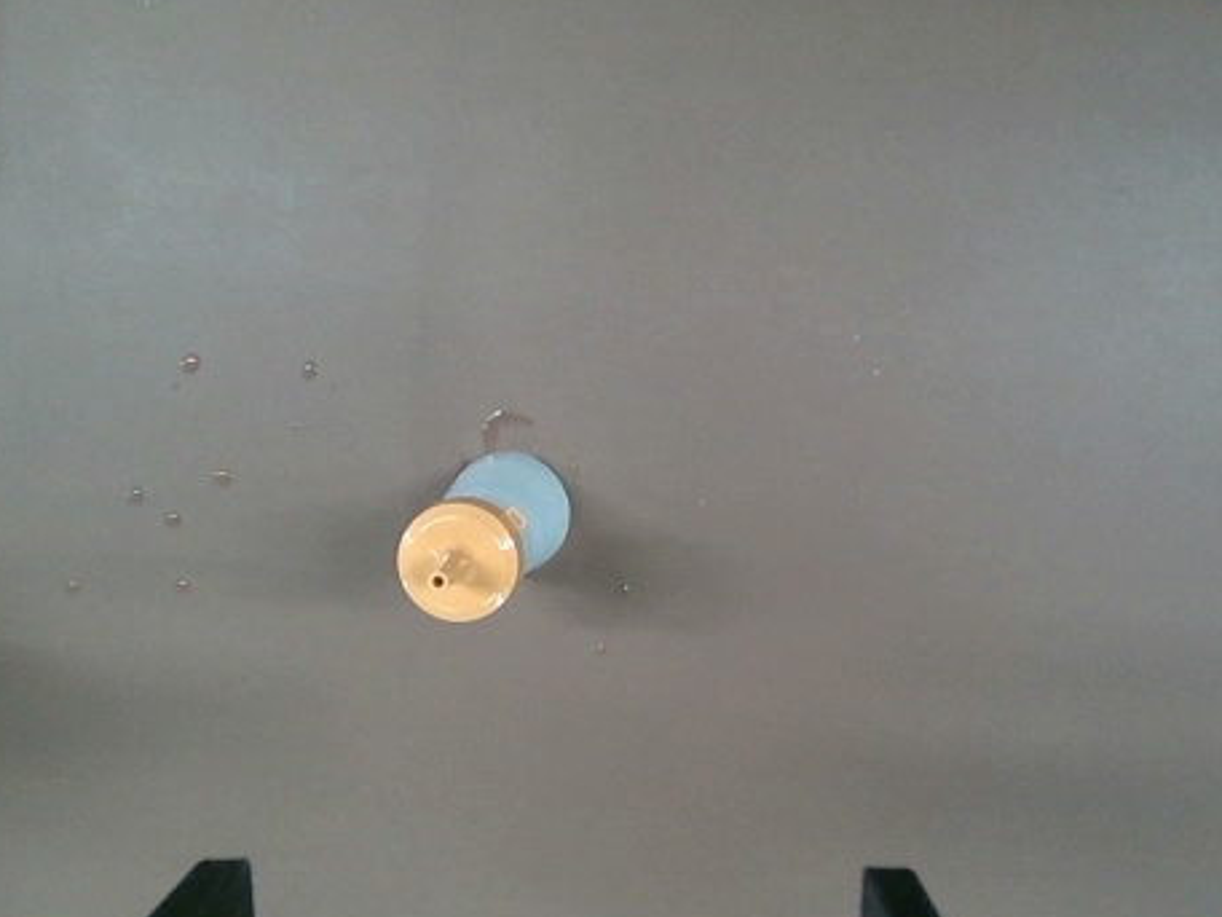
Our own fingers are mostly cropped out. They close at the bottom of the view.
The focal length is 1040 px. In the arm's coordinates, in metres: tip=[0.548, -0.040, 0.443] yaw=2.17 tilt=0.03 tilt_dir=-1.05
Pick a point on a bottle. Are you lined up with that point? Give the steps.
Bottle: at (472, 551)
Where the gripper would land: (633, 527)
Error right in the picture ≈ -0.065 m
Error up in the picture ≈ 0.011 m (as if seen from straight overhead; perspective puts the point's pixel below the landing spot)
Picture right, in the arm's axes = (cos(yaw), sin(yaw)) = (cos(2.17), sin(2.17)) = (-0.564, 0.826)
Picture up, in the arm's axes = (-sin(yaw), cos(yaw)) = (-0.826, -0.564)
Move = error right · picture right + error up · picture up = -0.065 · (-0.564, 0.826) + 0.011 · (-0.826, -0.564) = (0.028, -0.060) m
New position = tip + move = (0.548, -0.040) + (0.028, -0.060) = (0.576, -0.100) m
Length of the move = √(0.028² + (-0.060)²) = 0.066 m
Lined up (within 0.02 m)? 0.066 ≥ 0.02, so no
